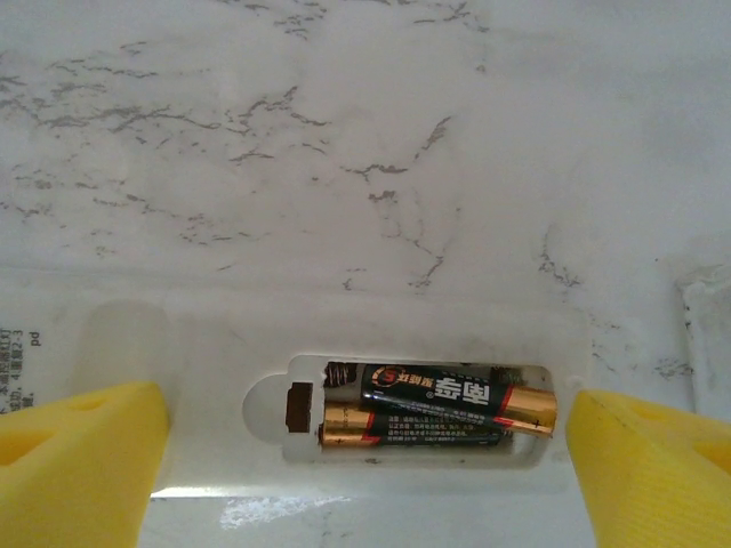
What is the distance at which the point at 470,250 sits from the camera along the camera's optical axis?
120 mm

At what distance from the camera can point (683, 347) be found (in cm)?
13.4

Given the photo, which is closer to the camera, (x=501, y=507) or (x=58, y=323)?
(x=58, y=323)

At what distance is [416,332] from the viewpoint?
10.4cm

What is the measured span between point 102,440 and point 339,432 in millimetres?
46

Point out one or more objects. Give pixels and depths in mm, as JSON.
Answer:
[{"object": "remote control", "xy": [206, 389], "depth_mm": 94}]

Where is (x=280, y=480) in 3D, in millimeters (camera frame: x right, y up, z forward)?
(-19, -46, 99)

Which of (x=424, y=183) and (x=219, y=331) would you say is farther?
(x=424, y=183)

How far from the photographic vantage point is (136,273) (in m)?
0.11

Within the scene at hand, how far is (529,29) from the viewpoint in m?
0.12

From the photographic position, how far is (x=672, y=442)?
0.07m

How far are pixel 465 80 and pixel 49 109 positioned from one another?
99 mm

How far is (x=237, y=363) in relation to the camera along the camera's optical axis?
0.310ft

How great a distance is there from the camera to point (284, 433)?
97mm

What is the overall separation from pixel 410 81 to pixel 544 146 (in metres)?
0.04

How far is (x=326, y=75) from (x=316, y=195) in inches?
1.15

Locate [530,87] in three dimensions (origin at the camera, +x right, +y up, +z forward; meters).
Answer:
(0.044, 0.049, 0.117)
